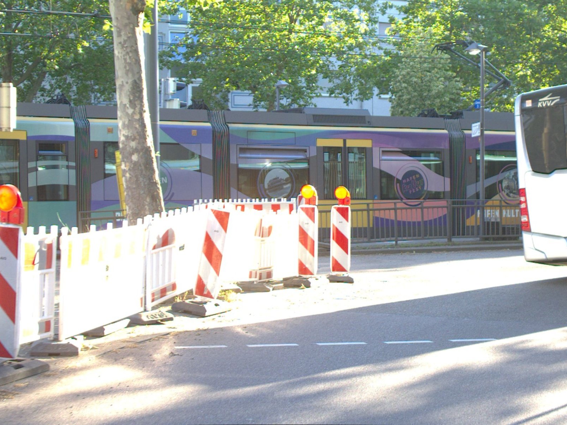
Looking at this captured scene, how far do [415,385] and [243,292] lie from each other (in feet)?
18.4

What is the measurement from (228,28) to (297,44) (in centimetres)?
285

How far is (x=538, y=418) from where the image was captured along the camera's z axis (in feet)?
27.2

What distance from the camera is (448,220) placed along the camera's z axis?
30.2 metres

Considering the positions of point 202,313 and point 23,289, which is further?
point 202,313

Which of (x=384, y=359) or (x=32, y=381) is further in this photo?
(x=384, y=359)

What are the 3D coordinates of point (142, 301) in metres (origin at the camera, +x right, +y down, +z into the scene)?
(-1.44, 0.90, 12.38)

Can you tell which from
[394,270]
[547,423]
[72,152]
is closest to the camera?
[547,423]

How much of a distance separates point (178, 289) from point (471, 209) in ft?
59.0

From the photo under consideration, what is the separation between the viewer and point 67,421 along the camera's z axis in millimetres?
7938

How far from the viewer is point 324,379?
32.1ft

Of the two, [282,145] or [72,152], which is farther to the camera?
[282,145]

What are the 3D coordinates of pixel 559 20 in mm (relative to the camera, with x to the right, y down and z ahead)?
(13059, -9037, 57540)

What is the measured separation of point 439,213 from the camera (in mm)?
30072

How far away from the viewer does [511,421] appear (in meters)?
8.17

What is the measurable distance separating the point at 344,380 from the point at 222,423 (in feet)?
6.48

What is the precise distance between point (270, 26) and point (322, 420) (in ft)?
140

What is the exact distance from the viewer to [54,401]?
8622 mm

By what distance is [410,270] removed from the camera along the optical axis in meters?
22.0

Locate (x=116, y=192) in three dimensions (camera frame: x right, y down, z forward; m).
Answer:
(-3.59, -0.43, 26.11)

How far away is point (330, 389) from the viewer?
9.30 metres

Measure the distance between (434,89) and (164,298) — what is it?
26.3 meters

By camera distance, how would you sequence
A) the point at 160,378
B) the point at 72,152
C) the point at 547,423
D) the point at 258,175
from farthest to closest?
the point at 258,175 → the point at 72,152 → the point at 160,378 → the point at 547,423
